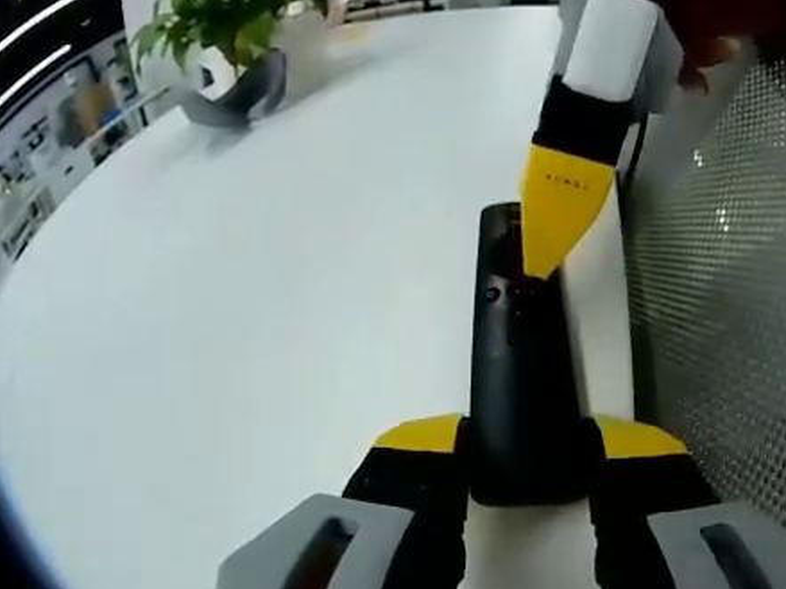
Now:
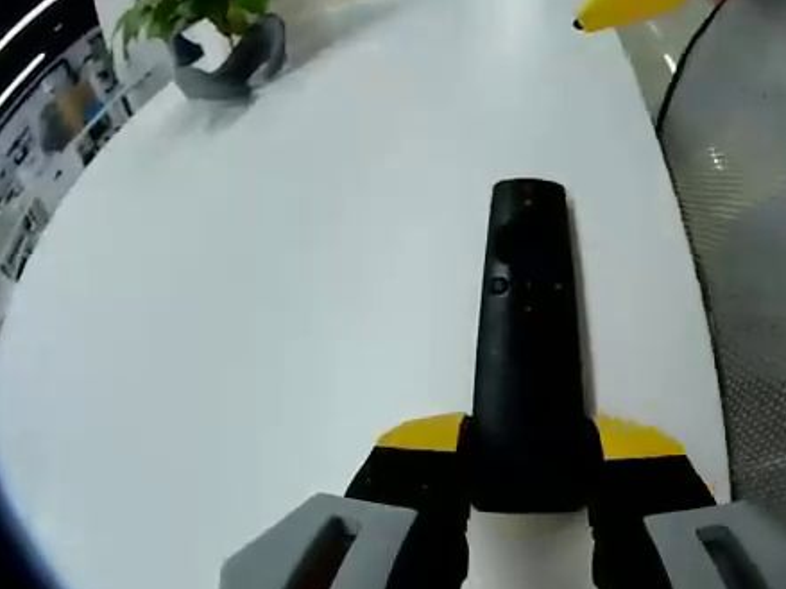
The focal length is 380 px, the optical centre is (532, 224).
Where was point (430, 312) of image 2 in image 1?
[361, 353]
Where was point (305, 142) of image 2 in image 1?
[286, 178]
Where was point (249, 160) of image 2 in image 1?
[235, 189]
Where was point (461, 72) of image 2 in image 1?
[442, 121]
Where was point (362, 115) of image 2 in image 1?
[342, 157]
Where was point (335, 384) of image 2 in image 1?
[266, 408]
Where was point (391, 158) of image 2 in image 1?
[358, 201]
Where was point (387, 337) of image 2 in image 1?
[318, 371]
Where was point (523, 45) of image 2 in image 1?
[509, 97]
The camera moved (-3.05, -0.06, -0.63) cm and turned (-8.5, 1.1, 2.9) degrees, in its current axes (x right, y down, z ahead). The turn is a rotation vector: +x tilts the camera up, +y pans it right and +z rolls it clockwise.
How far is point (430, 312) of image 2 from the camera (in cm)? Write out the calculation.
In image 1: (361, 353)
Lens distortion: too large to triangulate
Depth: about 15.8 cm
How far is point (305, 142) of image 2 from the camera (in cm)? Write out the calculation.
In image 1: (286, 178)
Lens distortion: too large to triangulate
Depth: about 26.3 cm
